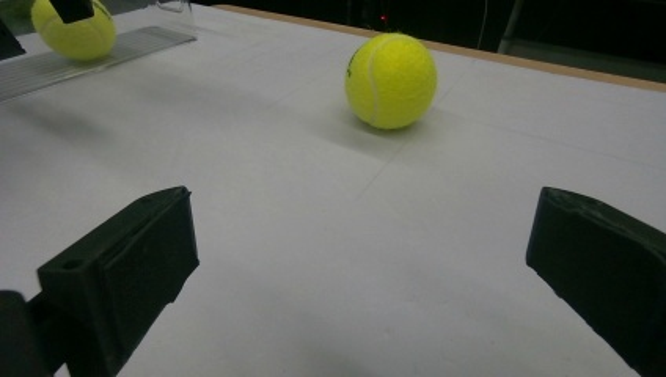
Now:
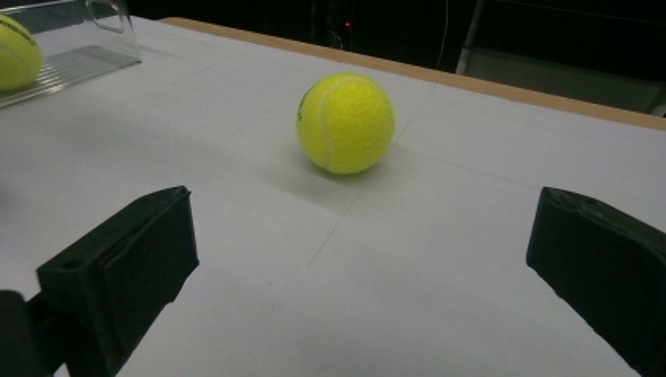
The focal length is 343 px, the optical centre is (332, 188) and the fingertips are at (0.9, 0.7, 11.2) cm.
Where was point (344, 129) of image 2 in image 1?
[391, 81]
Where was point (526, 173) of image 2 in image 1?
[568, 135]
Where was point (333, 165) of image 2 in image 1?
[379, 118]
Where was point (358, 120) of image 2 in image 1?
[404, 73]
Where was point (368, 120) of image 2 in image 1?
[413, 73]
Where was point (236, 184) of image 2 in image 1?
[288, 136]
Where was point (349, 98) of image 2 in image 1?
[396, 52]
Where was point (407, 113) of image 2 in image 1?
[446, 83]
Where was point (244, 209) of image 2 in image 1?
[296, 155]
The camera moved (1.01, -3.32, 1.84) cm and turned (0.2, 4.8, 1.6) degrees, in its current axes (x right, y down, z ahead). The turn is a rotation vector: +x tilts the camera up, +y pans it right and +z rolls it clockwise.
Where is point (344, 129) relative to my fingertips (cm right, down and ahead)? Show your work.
Same point in image 1: (391, 81)
Lens distortion: small
Corrected for the turn = (391, 81) rotated by (-0.2, -4.8, -1.6) degrees = (359, 82)
Shift in y = 82 - 129 = -47 px
Pixels from centre = 82 - 188 = -106 px
Depth = (focal length * move down - pixels from centre * move ahead) / shift = (343 * (-3.32) - (-106) * 1.84) / (-47) = (-1138.76 - (-195.04)) / (-47) = -943.72 / (-47) = 20.1 cm
Right of the camera = (x - centre x) * depth / focal length = (344 - 332) * 20.1 / 343 = 0.7 cm
Down from the camera = (y - centre y) * depth / focal length = (129 - 188) * 20.1 / 343 = -3.5 cm
Offset = (right, down, depth) - fingertips = (0.7, -3.5, 20.1) - (0.9, 0.7, 11.2) = (-0.2, -4.2, 8.9) cm
If I closed now, would that point be between the fingertips? no
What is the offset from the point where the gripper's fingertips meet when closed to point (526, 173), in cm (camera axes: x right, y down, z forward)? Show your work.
Same point in image 1: (568, 135)
Lens distortion: small
Corrected for the turn = (568, 135) rotated by (-0.2, -4.8, -1.6) degrees = (526, 133)
Shift in y = 133 - 173 = -40 px
Pixels from centre = 133 - 188 = -55 px
Depth = (focal length * move down - pixels from centre * move ahead) / shift = (343 * (-3.32) - (-55) * 1.84) / (-40) = (-1138.76 - (-101.2)) / (-40) = -1037.56 / (-40) = 25.9 cm
Right of the camera: about 14.8 cm
Down from the camera: about -1.1 cm
Offset = (right, down, depth) - fingertips = (14.8, -1.1, 25.9) - (0.9, 0.7, 11.2) = (13.9, -1.8, 14.7) cm
If I closed now, would that point be between the fingertips? no
